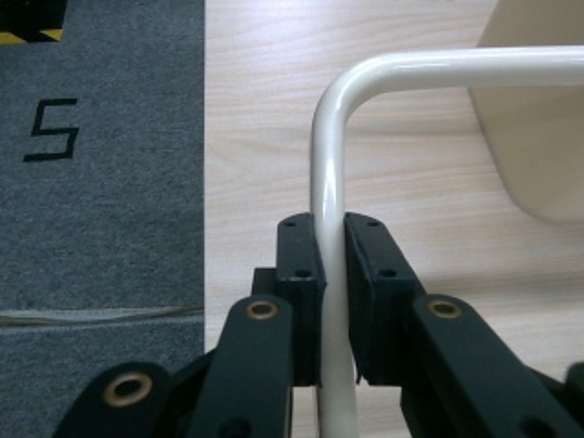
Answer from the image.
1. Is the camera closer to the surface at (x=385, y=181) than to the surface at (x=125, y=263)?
Yes.
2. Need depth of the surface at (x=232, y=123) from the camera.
26.4 cm.
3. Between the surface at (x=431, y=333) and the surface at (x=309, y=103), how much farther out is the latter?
21.0 cm.
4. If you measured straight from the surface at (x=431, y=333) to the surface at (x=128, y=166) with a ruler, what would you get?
102.1 cm.
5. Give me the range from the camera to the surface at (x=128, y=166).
98.0 cm.
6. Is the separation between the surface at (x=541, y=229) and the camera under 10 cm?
No.
